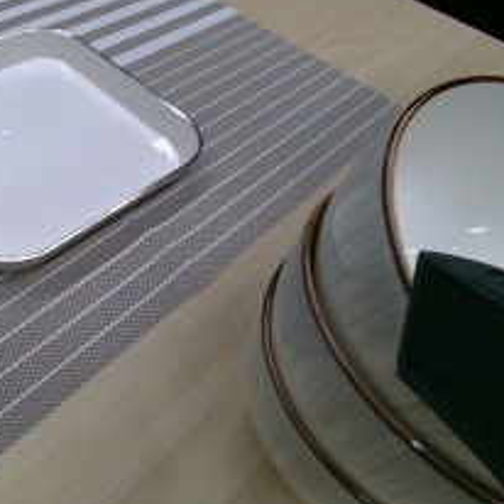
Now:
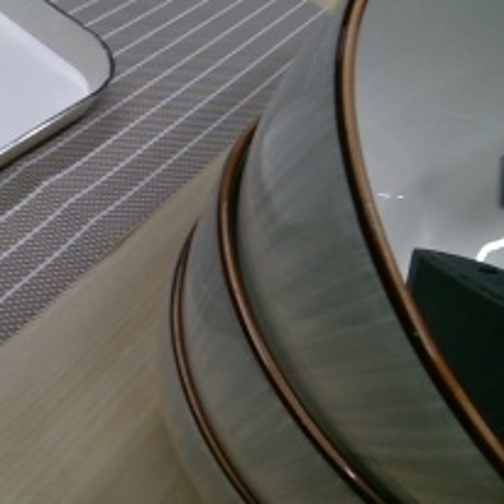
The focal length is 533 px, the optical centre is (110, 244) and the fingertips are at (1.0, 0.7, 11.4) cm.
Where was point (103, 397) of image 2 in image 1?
[197, 401]
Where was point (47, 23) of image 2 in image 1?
[144, 103]
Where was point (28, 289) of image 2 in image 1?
[135, 316]
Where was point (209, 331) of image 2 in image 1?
[295, 337]
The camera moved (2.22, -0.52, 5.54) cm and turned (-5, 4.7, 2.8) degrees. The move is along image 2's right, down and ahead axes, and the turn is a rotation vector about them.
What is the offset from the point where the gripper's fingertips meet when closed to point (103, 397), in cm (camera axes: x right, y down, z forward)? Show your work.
Same point in image 1: (197, 401)
Lens distortion: small
Corrected for the turn = (197, 401) rotated by (5, -4.7, -2.8) degrees = (157, 347)
Parallax in x = 157 - 103 = 54 px
Pixels from centre = 157 - 110 = 47 px
Depth = (focal length × move right - pixels from centre × move ahead) / parallax = (533 × 2.22 - 47 × 5.54) / 54 = (1183.26 - 260.38) / 54 = 922.88 / 54 = 17.1 cm
Right of the camera = (x - centre x) × depth / focal length = (103 - 110) × 17.1 / 533 = -0.2 cm
Down from the camera = (y - centre y) × depth / focal length = (397 - 244) × 17.1 / 533 = 4.9 cm
Offset = (right, down, depth) - fingertips = (-0.2, 4.9, 17.1) - (1.0, 0.7, 11.4) = (-1.2, 4.2, 5.7) cm
Is that point where the fingertips would close? no
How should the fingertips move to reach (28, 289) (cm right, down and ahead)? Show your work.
Same point in image 1: (135, 316)
Lens distortion: small
Corrected for the turn = (135, 316) rotated by (5, -4.7, -2.8) degrees = (94, 269)
Parallax in x = 94 - 28 = 66 px
Pixels from centre = 94 - 110 = -16 px
Depth = (focal length × move right - pixels from centre × move ahead) / parallax = (533 × 2.22 - (-16) × 5.54) / 66 = (1183.26 - (-88.64)) / 66 = 1271.9 / 66 = 19.3 cm
Right of the camera = (x - centre x) × depth / focal length = (28 - 110) × 19.3 / 533 = -3.0 cm
Down from the camera = (y - centre y) × depth / focal length = (289 - 244) × 19.3 / 533 = 1.6 cm
Offset = (right, down, depth) - fingertips = (-3.0, 1.6, 19.3) - (1.0, 0.7, 11.4) = (-4.0, 0.9, 7.9) cm
Is that point where the fingertips would close? no
